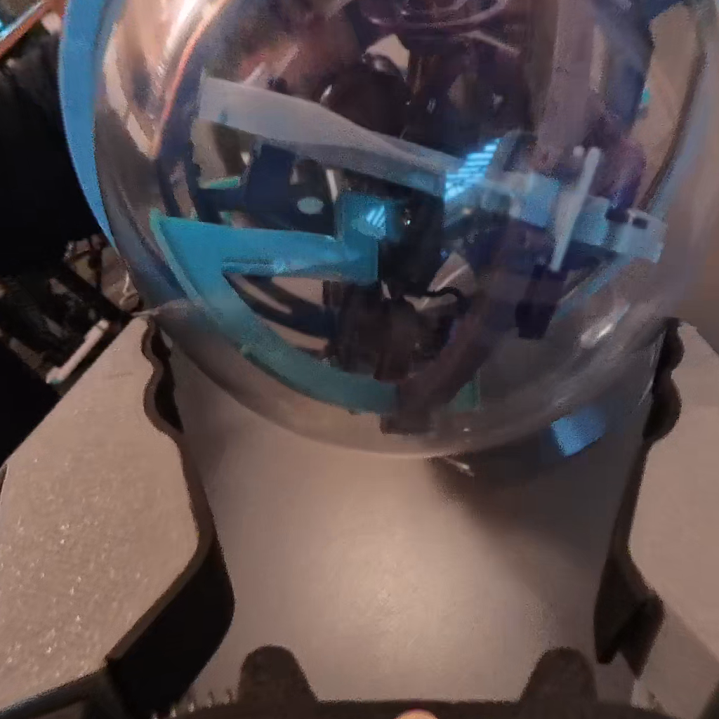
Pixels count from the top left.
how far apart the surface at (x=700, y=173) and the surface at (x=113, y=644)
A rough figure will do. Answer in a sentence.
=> From the surface at (x=700, y=173) to the surface at (x=113, y=644) it is 12 centimetres.
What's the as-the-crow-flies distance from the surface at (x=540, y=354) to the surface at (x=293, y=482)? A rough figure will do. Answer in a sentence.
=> The surface at (x=293, y=482) lies at a distance from the surface at (x=540, y=354) of about 17 centimetres.
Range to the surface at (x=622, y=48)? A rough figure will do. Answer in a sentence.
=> In camera coordinates, the surface at (x=622, y=48) has a depth of 9 centimetres.
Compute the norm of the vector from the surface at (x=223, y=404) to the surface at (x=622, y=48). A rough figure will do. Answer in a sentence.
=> The surface at (x=223, y=404) and the surface at (x=622, y=48) are 27 centimetres apart.
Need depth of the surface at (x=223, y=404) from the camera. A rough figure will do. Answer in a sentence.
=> The estimated depth of the surface at (x=223, y=404) from the camera is 32 centimetres.
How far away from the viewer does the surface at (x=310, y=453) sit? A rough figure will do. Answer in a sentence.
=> From the viewpoint of this photo, the surface at (x=310, y=453) is 26 centimetres away.
